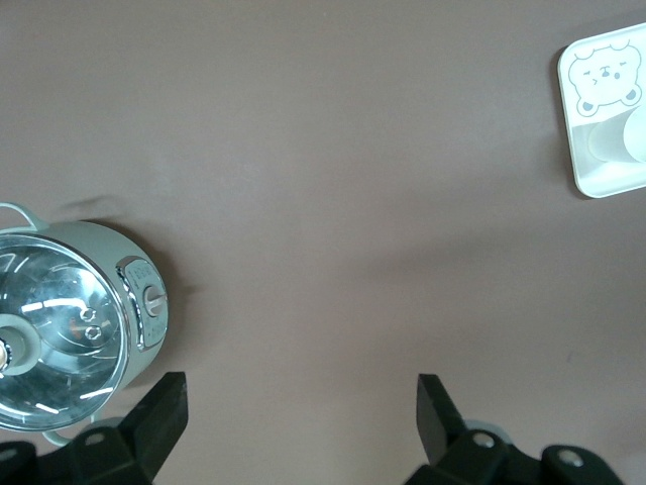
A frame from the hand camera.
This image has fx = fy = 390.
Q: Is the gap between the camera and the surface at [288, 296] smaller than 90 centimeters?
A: yes
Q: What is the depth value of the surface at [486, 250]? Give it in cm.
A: approx. 59.0 centimeters
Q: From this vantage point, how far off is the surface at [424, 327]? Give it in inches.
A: approx. 23.8 inches
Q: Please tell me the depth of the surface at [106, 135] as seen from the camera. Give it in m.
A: approx. 0.553 meters
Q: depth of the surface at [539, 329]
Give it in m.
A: approx. 0.609 meters
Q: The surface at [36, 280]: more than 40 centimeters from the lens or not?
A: yes
